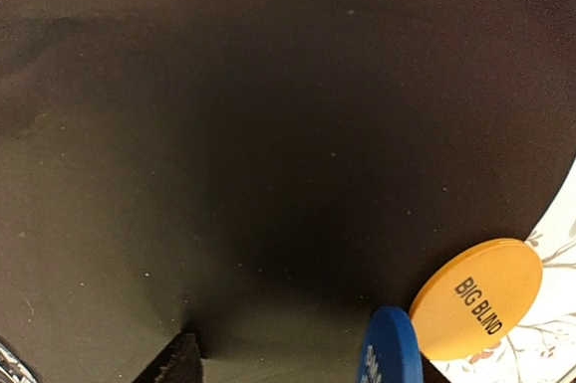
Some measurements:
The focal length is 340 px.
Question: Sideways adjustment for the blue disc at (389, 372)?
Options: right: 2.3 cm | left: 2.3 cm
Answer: right: 2.3 cm

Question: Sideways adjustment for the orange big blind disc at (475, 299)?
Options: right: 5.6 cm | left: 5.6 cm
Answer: right: 5.6 cm

